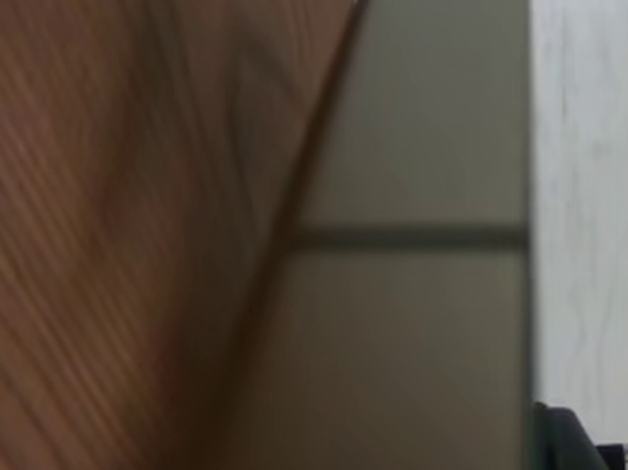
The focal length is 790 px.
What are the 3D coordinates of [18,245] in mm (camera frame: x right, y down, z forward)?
(-120, 3, 364)

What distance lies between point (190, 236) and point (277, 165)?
0.074m

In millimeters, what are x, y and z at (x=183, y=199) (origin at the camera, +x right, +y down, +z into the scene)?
(-65, -19, 433)

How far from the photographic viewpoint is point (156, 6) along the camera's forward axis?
15.17 inches

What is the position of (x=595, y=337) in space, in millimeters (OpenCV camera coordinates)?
(212, 79, 576)

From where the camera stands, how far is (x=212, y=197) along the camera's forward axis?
1.471 feet

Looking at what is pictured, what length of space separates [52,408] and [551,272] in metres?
0.331

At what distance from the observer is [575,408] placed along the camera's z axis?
64.2 cm

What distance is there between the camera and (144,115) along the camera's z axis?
0.397m

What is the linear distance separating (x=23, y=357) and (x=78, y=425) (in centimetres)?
5.4

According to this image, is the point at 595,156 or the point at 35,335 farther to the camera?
the point at 595,156

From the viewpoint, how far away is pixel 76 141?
37.2 centimetres

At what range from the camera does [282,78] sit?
47.1 cm

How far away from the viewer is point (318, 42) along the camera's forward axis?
0.487m

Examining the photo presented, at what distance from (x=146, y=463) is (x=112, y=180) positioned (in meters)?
0.163

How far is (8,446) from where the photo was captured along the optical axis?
388 millimetres

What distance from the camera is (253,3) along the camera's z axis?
43.5 cm

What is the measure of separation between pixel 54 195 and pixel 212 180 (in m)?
0.093

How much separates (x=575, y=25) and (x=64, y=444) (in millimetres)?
341
